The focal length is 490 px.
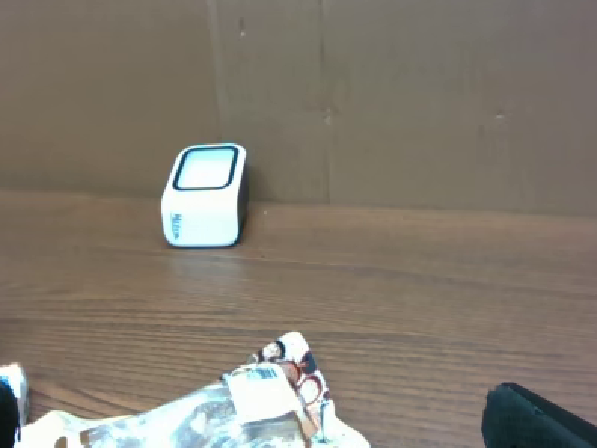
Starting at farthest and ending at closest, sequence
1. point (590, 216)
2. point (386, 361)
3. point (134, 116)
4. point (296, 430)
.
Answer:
point (134, 116)
point (590, 216)
point (386, 361)
point (296, 430)

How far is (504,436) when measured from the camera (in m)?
0.09

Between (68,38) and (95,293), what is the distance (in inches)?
16.10

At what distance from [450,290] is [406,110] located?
8.97 inches

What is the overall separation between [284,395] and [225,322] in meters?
0.14

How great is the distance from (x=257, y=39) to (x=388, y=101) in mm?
175

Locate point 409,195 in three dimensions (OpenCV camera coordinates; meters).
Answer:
(0.136, -0.036, 0.623)

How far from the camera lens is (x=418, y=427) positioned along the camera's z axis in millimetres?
318

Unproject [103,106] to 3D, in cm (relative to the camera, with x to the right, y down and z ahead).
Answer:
(-29.1, -17.6, 70.6)

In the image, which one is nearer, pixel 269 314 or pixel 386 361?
pixel 386 361

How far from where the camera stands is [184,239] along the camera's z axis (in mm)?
553

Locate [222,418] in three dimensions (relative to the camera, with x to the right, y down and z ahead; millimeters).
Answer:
(-47, 119, 296)

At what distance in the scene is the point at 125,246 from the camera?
578 mm

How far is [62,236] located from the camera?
2.027ft

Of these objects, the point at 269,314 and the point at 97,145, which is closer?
the point at 269,314

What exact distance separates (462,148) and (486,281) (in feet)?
0.59

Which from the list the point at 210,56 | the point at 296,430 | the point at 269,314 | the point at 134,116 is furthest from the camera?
the point at 134,116

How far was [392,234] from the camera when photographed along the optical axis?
565 mm

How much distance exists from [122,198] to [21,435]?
466 mm

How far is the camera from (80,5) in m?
0.65

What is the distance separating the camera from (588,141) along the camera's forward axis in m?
0.54

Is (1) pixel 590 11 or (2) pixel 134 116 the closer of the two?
(1) pixel 590 11

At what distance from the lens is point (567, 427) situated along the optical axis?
7.6cm
